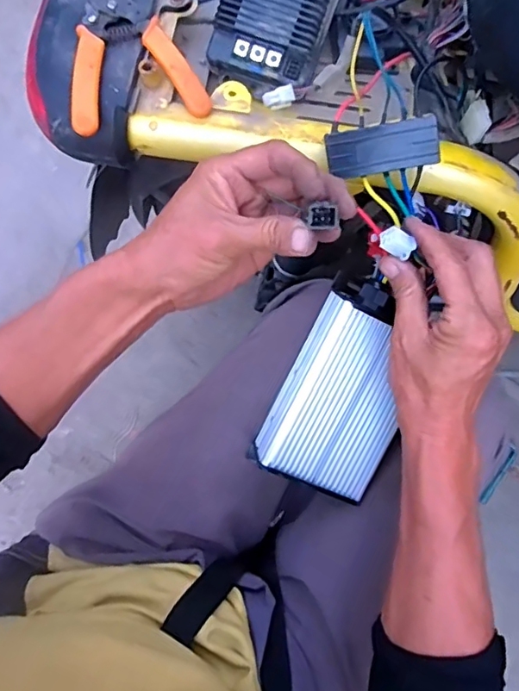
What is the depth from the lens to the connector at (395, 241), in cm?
37.1
